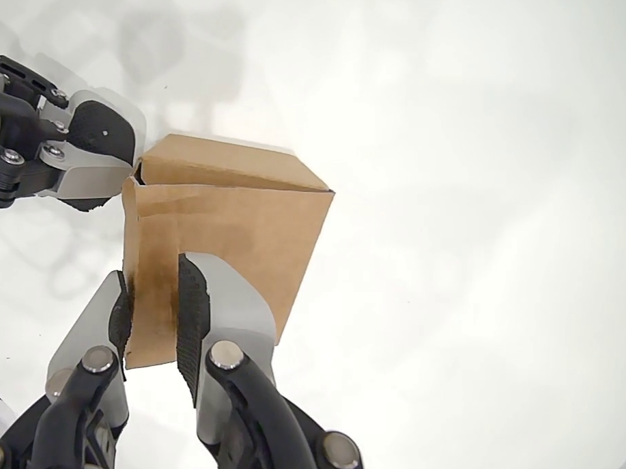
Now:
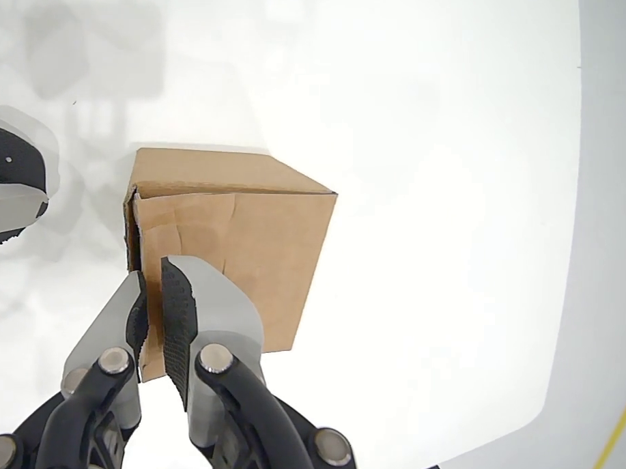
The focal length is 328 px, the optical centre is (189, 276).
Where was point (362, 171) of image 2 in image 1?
[448, 170]
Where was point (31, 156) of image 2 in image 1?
[125, 132]
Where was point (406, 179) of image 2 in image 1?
[495, 183]
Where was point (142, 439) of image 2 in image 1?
[187, 423]
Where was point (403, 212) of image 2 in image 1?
[488, 218]
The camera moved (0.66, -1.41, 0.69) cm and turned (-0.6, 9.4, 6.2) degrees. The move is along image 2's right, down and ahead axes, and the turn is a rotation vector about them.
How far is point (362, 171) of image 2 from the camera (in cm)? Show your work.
Same point in image 1: (448, 170)
Lens distortion: too large to triangulate
Estimated depth ≈ 20.4 cm
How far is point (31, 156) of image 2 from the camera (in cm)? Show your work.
Same point in image 1: (125, 132)
Lens distortion: small
Corrected for the turn = (125, 132) rotated by (0.6, -9.4, -6.2) degrees = (50, 132)
Shift in y = 132 - 156 = -24 px
Pixels from centre = 132 - 276 = -144 px
Depth = (focal length * move down - pixels from centre * move ahead) / shift = (328 * (-1.41) - (-144) * 0.69) / (-24) = (-462.48 - (-99.36)) / (-24) = -363.12 / (-24) = 15.1 cm
